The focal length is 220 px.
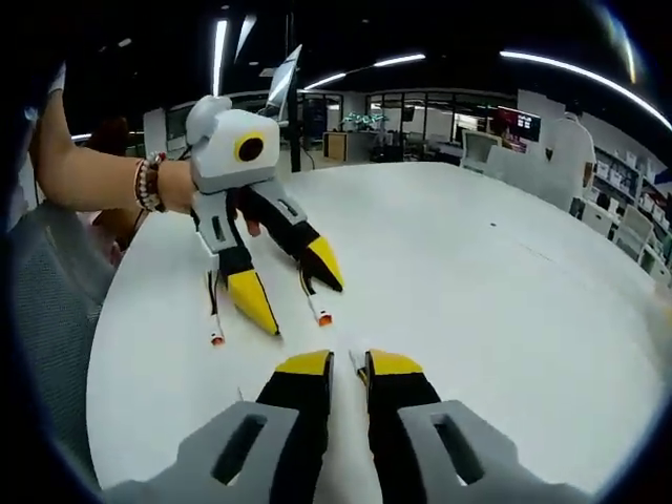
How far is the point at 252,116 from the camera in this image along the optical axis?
147mm

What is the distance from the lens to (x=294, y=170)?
766mm

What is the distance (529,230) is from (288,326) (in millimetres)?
457

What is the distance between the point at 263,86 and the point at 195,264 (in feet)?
22.601

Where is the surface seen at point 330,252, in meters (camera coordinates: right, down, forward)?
(-0.012, -0.003, 0.199)

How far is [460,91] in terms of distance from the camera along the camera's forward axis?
366.9 cm

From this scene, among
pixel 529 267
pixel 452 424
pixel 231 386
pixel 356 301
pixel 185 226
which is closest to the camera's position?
pixel 452 424

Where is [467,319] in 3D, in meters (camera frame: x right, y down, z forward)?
(0.106, 0.055, 0.164)

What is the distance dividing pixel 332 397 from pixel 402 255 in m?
0.173

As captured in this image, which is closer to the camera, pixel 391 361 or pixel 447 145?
pixel 391 361

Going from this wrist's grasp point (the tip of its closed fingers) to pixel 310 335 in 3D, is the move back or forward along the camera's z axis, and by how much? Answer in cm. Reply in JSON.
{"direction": "forward", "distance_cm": 2.7}

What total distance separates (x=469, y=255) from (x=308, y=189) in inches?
13.71

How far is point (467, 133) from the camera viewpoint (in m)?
1.740

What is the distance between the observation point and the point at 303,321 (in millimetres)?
166

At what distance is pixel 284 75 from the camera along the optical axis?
19.72 inches

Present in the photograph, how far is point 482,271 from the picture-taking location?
22.0 cm

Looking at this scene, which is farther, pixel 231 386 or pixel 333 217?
pixel 333 217

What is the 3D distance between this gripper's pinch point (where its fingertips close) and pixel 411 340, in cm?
4.5

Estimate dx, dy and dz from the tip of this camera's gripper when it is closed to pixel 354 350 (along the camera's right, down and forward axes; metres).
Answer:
(-0.004, 0.011, 0.017)

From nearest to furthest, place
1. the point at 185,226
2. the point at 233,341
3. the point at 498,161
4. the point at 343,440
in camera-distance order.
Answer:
the point at 343,440 < the point at 233,341 < the point at 185,226 < the point at 498,161

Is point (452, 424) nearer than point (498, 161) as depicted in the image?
Yes

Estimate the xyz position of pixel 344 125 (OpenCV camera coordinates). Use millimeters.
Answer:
(19, -3399, 5101)

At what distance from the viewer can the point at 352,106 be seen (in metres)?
5.129

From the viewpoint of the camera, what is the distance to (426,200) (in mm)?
422

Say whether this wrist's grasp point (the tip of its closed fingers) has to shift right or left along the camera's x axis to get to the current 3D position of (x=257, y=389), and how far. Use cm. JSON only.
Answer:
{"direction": "left", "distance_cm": 6.6}

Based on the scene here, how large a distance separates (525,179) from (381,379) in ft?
3.358

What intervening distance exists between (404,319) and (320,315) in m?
0.067
